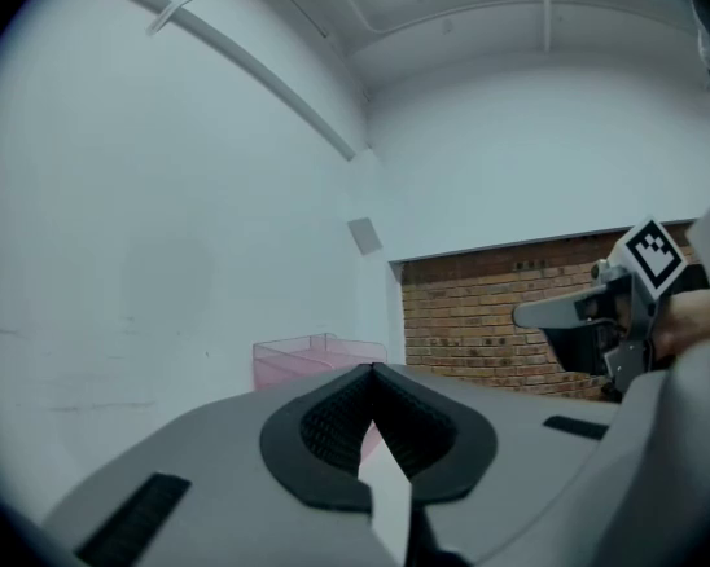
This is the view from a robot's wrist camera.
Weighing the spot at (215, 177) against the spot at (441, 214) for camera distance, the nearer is the spot at (215, 177).
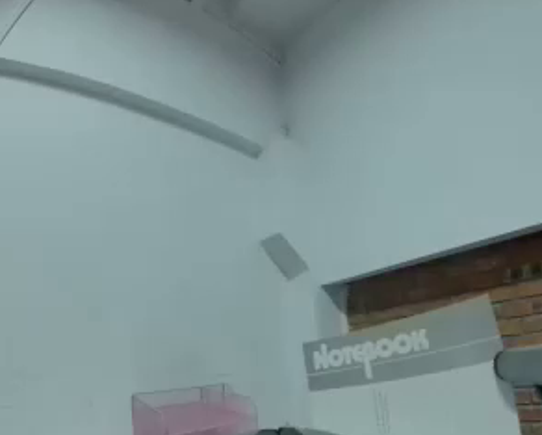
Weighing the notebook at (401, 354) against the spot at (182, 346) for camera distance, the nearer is the notebook at (401, 354).
